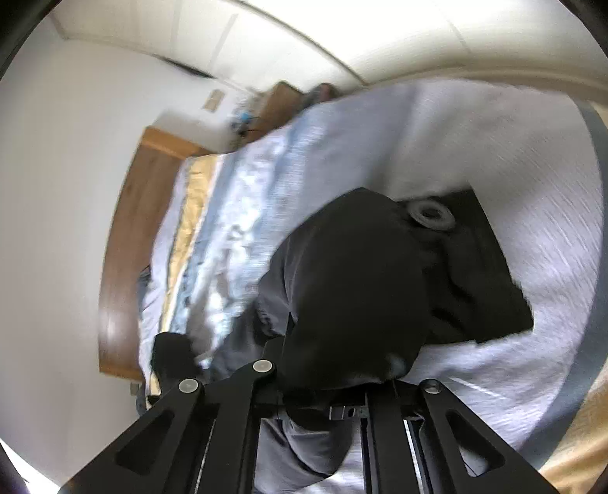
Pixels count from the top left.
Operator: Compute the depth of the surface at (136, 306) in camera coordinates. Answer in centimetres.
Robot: 131.3 centimetres.
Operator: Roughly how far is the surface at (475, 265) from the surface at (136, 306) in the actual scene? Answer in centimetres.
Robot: 177.3 centimetres.
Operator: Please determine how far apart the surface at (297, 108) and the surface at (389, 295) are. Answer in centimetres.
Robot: 135.8 centimetres.
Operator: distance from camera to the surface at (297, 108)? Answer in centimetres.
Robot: 118.4 centimetres.
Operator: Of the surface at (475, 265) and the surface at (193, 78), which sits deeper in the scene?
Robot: The surface at (193, 78).
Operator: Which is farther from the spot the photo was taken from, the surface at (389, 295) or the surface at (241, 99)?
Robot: The surface at (241, 99).
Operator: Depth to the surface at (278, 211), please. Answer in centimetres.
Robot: 39.3 centimetres.
